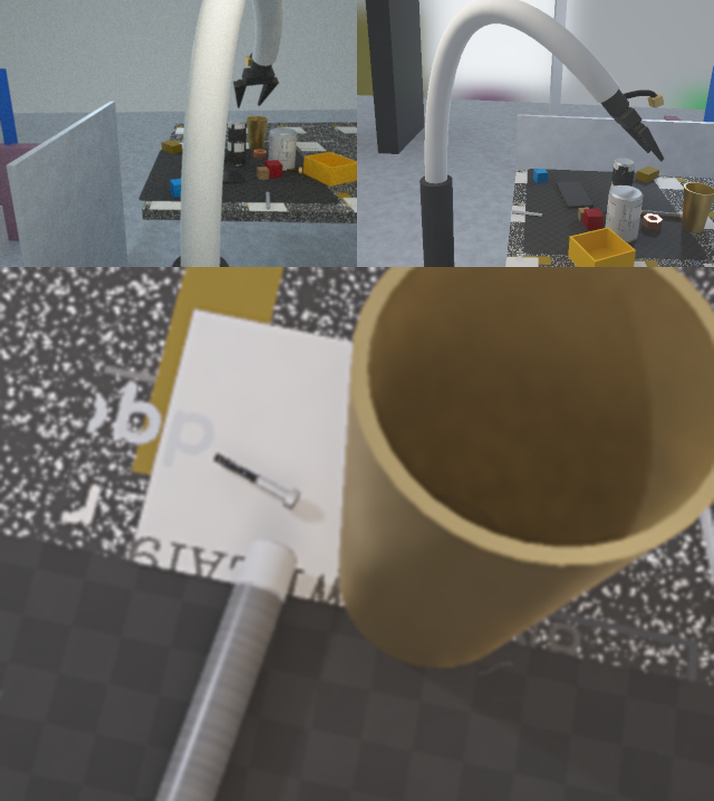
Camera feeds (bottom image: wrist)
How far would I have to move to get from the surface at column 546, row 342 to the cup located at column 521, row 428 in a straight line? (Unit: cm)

3 centimetres.

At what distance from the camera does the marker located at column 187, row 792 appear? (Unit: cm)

27 centimetres.

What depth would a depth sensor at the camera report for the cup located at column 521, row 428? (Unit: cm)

28 centimetres.

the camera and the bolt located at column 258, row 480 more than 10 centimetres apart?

Yes.

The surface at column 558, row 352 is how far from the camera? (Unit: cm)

26 centimetres.

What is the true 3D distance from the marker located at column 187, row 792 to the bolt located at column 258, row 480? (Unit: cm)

9 centimetres.

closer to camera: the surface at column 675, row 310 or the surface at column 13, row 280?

The surface at column 675, row 310.

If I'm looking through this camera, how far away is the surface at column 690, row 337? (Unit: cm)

23 centimetres.

